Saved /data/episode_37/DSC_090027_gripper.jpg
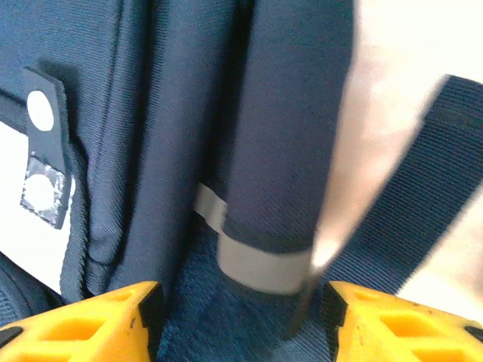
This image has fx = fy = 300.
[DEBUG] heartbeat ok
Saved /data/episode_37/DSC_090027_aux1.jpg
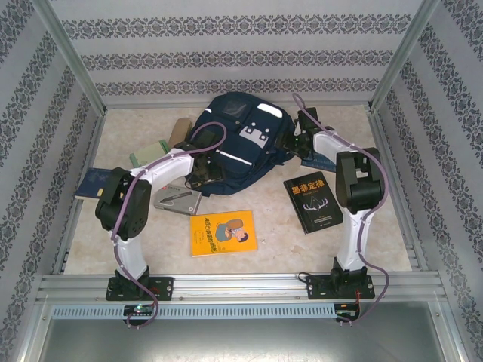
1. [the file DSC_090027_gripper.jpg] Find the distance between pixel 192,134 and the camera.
Somewhere near 96 mm.
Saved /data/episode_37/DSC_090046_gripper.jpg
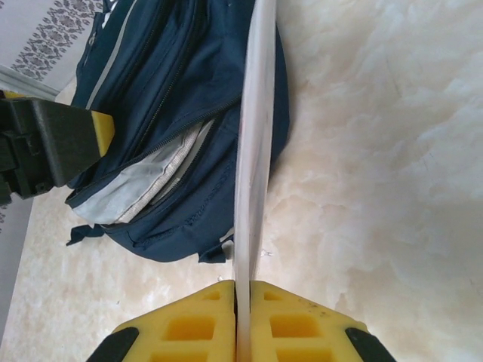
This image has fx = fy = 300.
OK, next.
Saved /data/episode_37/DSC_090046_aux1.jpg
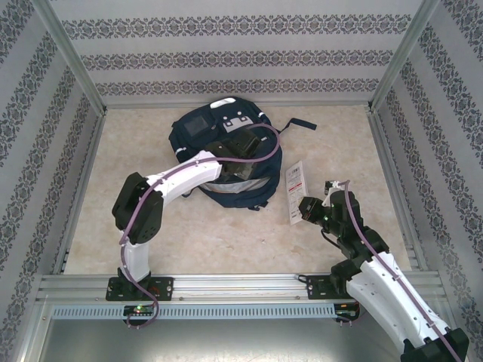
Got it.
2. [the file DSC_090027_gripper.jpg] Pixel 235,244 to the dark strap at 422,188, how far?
Roughly 66 mm.
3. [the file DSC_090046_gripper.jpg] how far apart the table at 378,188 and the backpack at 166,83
Roughly 172 mm in a straight line.
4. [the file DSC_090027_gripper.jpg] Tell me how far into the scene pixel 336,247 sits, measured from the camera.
Roughly 113 mm from the viewpoint.
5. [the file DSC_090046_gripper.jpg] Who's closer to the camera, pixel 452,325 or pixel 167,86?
Going with pixel 452,325.
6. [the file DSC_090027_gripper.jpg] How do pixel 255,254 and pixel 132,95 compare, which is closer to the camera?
Pixel 255,254 is closer.
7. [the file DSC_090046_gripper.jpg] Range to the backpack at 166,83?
Estimated at 223 mm.
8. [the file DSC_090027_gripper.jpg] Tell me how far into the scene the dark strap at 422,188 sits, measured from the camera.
The dark strap at 422,188 sits about 99 mm away.
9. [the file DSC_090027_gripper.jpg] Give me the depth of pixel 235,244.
Close to 84 mm.
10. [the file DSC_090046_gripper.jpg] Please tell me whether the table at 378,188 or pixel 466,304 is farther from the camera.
It would be the table at 378,188.
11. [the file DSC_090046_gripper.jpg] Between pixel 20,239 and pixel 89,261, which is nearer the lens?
Should be pixel 89,261.
